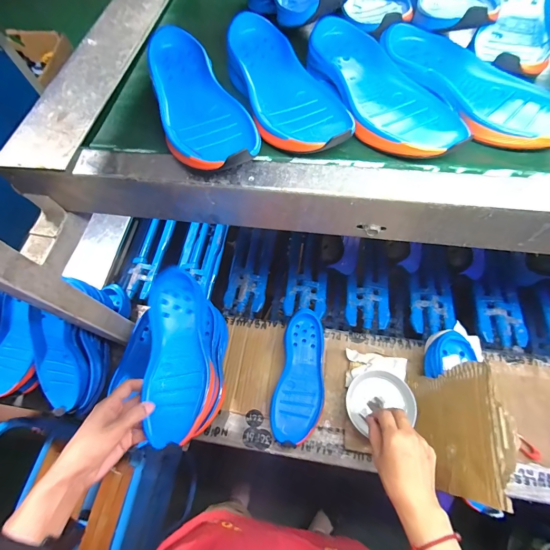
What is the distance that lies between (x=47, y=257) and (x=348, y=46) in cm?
46.2

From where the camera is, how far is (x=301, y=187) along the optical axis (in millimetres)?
316

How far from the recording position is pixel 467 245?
1.183 feet

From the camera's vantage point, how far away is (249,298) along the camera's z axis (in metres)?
0.708

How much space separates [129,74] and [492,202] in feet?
1.520

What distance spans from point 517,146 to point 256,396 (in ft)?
1.748

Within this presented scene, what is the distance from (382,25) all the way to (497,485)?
0.569 metres

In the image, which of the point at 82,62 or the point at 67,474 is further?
the point at 82,62

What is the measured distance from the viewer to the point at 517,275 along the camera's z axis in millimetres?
671

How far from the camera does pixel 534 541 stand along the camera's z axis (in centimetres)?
75.3

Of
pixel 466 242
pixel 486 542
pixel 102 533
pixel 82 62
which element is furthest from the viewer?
pixel 486 542

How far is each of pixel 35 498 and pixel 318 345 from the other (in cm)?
43.9

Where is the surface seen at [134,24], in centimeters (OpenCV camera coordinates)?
(-21.1, -37.6, 46.0)

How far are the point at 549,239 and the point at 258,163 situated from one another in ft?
1.063

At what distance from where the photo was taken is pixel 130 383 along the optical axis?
16.87 inches

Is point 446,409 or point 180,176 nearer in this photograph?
point 180,176

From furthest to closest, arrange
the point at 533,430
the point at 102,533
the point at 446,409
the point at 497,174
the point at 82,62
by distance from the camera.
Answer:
1. the point at 102,533
2. the point at 533,430
3. the point at 446,409
4. the point at 82,62
5. the point at 497,174

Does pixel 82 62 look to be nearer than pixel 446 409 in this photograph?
Yes

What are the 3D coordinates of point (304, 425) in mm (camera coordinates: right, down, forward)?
(51, 265, 539)

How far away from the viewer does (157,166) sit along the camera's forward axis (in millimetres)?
336

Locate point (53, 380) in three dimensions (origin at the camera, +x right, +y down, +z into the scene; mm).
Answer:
(-403, 192, 558)

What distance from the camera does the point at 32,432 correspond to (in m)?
0.740

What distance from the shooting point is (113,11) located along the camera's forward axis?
0.470 metres
